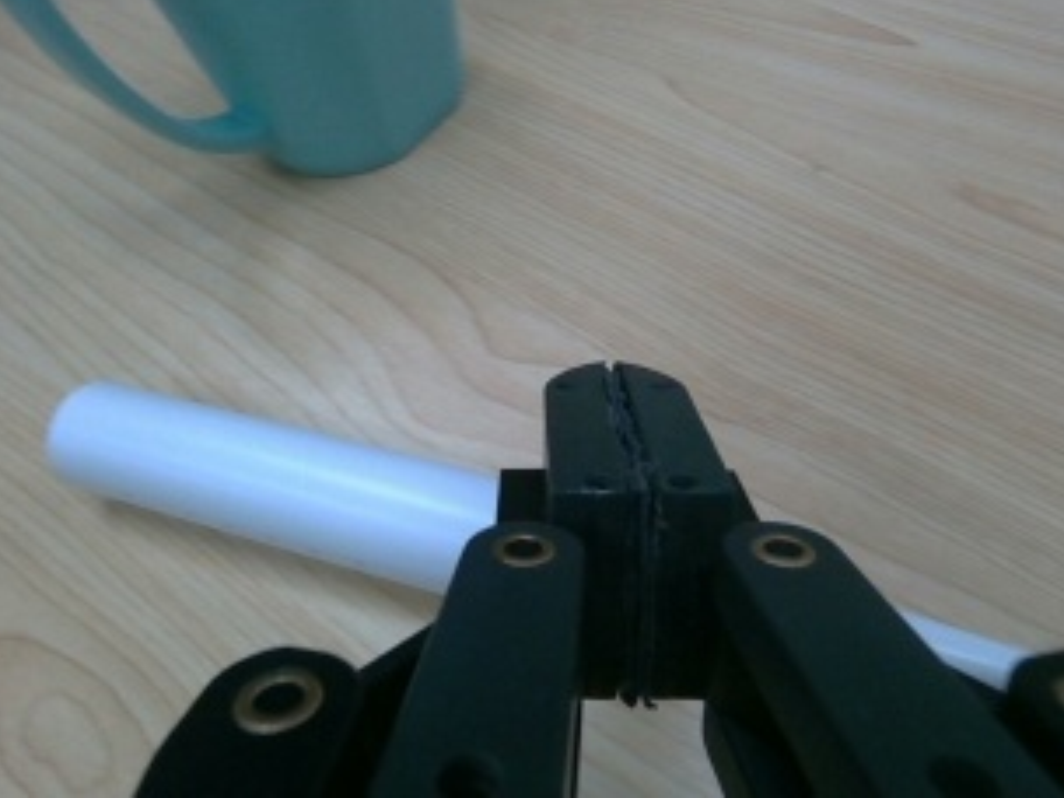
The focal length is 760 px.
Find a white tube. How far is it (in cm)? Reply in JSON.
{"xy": [379, 509], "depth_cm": 14.6}
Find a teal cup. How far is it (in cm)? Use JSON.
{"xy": [320, 36], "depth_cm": 19.2}
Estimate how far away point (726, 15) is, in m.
0.250
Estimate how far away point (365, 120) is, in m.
0.216
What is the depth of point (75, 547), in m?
0.172
